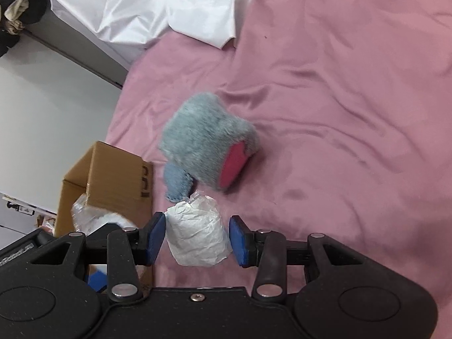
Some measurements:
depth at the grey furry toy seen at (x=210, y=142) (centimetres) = 18.1
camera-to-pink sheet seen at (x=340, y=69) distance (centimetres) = 18.1
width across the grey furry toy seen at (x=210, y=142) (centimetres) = 7.2
